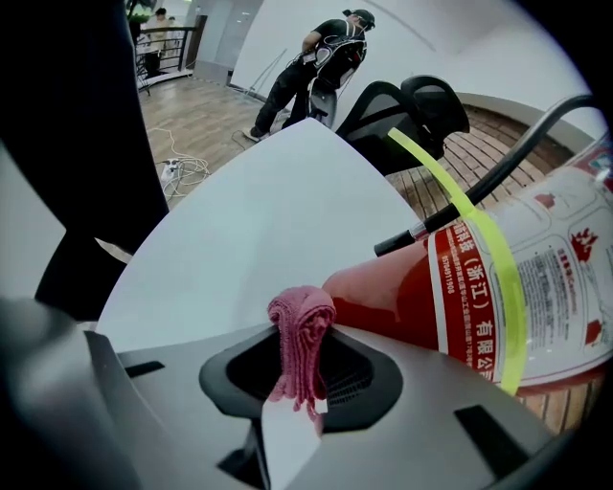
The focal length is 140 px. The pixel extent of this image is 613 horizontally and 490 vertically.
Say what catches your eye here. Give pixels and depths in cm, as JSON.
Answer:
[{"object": "crumpled pink cloth", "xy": [301, 330], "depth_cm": 8.4}]

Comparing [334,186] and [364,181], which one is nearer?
[334,186]

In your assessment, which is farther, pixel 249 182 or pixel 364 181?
pixel 364 181

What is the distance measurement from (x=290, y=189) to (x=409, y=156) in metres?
0.71

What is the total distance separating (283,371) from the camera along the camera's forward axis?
0.268 feet

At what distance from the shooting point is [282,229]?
16.9 cm

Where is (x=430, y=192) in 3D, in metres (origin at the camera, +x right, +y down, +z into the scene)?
(0.624, -0.290, 0.542)

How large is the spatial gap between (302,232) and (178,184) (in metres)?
1.20

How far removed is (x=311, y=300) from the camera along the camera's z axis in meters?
0.09

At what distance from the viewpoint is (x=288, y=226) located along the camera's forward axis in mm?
174

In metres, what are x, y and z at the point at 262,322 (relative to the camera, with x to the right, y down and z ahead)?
(-0.037, 0.066, 0.127)

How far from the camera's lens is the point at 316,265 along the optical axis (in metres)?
0.18

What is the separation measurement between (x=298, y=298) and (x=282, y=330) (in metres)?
0.02

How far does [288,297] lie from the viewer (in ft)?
0.32

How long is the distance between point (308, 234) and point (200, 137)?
1.67 meters

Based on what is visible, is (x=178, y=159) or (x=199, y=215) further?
(x=178, y=159)

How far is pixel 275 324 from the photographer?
0.09 meters

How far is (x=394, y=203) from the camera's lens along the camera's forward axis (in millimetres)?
382
